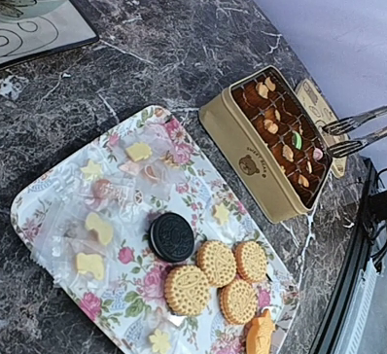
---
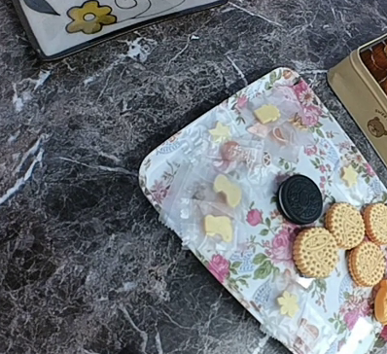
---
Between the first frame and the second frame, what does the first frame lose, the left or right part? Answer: left
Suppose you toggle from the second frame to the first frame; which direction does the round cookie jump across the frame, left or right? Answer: left
